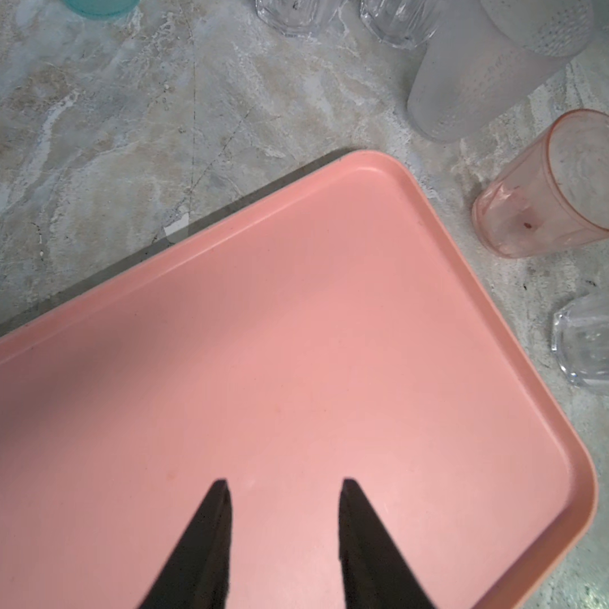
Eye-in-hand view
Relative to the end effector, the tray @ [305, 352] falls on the right.
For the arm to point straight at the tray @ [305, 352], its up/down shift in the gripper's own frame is 6.1 centimetres down.
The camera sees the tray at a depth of 24.0 centimetres.
